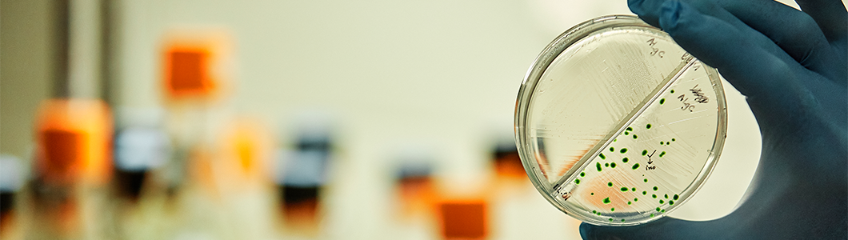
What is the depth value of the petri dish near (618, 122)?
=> 254 mm
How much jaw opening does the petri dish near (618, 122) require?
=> 91 mm
